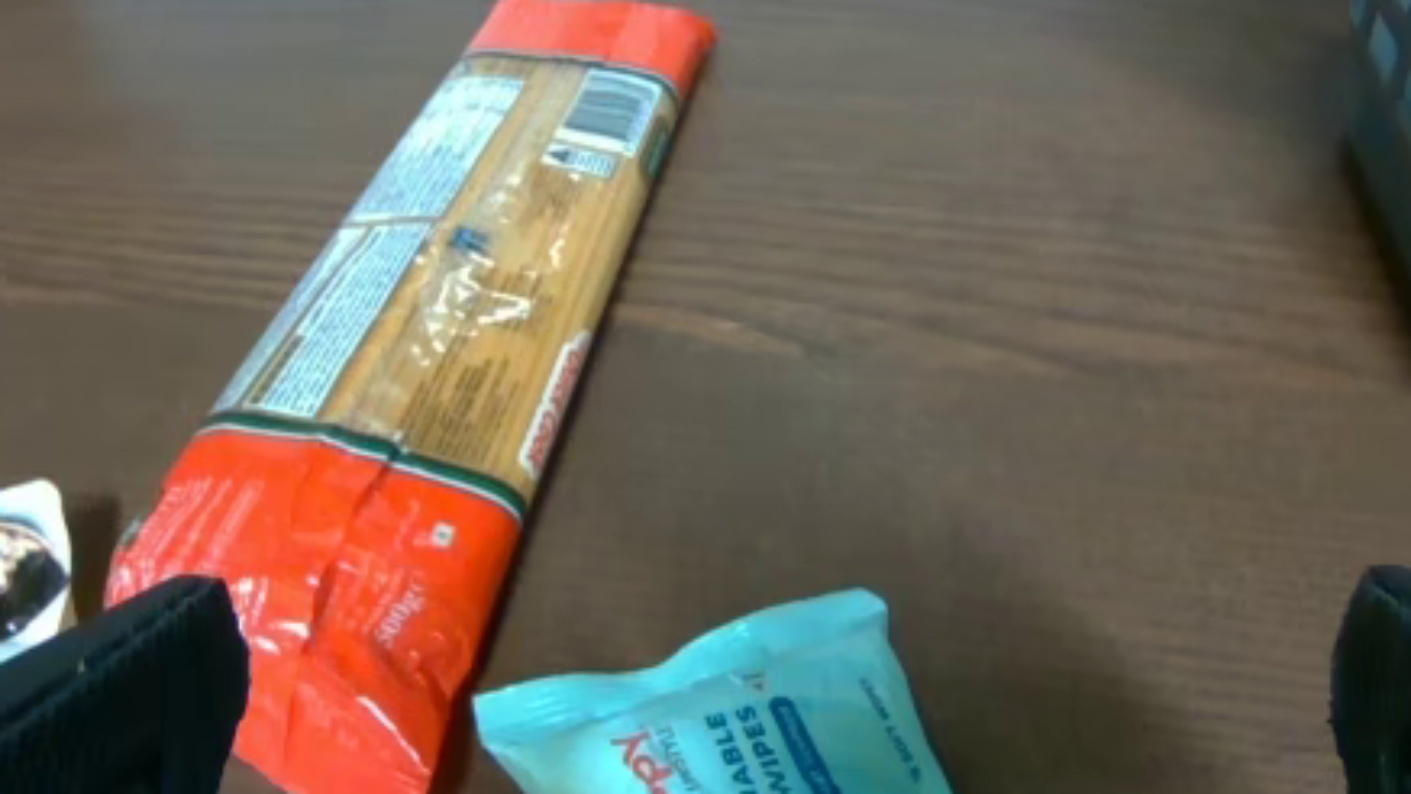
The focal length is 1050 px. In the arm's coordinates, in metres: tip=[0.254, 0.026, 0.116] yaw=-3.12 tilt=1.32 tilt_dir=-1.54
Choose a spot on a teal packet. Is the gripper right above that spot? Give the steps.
Teal packet: pixel (747, 747)
Going straight down, the gripper lands: below the image
Error right in the image: about -0.001 m
Error up in the image: about 0.033 m
Image right, in the arm's axes = (cos(yaw), sin(yaw)) = (cos(-3.12), sin(-3.12)) = (-1.000, -0.022)
Image up, in the arm's axes = (-sin(yaw), cos(yaw)) = (0.022, -1.000)
Move = error right * image right + error up * image up = -0.001 * (-1.000, -0.022) + 0.033 * (0.022, -1.000) = (0.002, -0.033) m
Target = tip + move = (0.254, 0.026) + (0.002, -0.033) = (0.256, -0.007) m
Length of the move = sqrt(0.002^2 + (-0.033)^2) = 0.033 m
Lined up (within 0.02 m)? 0.033 >= 0.02, so no
